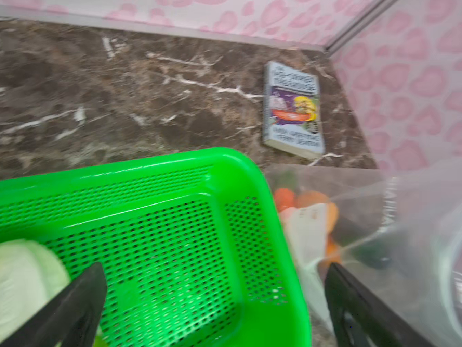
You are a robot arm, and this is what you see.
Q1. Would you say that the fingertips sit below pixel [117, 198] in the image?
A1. yes

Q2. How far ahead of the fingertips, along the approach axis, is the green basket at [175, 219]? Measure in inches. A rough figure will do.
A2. 8 in

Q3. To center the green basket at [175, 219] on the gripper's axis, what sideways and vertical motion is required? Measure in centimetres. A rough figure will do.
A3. left by 5 cm, down by 16 cm

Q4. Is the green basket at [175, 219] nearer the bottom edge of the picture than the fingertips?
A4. no

